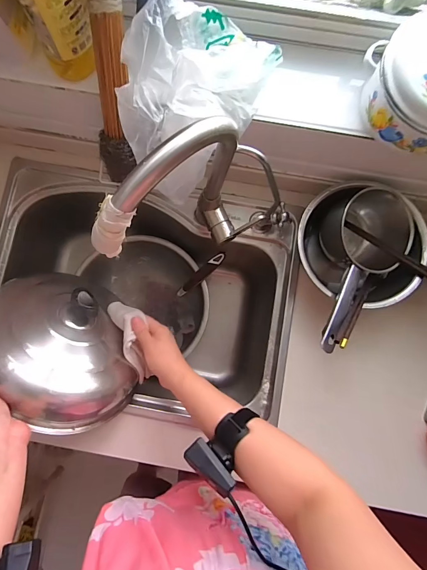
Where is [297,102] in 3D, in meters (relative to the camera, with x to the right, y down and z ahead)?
(0.157, -0.358, 0.649)

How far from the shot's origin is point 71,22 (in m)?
0.366

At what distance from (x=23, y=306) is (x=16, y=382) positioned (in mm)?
116

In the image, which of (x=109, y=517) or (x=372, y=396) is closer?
(x=109, y=517)

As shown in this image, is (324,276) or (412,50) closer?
(412,50)

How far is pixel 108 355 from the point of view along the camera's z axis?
0.520 m

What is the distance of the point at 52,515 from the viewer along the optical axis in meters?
1.188

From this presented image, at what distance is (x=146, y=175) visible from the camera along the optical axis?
10.64 inches

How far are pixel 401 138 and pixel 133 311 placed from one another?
1.483ft

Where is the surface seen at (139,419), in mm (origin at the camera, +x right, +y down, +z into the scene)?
(-137, 239, 559)

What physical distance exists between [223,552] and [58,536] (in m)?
1.124

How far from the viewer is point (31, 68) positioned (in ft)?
1.457

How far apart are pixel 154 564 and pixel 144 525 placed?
0.241ft

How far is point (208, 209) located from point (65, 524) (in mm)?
1326

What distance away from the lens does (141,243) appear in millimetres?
746

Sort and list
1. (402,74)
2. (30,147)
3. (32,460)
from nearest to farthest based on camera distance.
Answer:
(402,74) → (30,147) → (32,460)

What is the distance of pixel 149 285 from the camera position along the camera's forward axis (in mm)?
737

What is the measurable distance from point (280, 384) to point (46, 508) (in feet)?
3.946

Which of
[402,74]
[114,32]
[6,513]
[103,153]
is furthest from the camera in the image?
[103,153]

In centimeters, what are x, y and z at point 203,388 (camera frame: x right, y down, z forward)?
(-2.0, 15.0, 46.8)

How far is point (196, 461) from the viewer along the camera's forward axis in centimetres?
41.6

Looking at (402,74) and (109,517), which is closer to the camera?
(402,74)

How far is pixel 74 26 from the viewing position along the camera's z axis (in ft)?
1.225
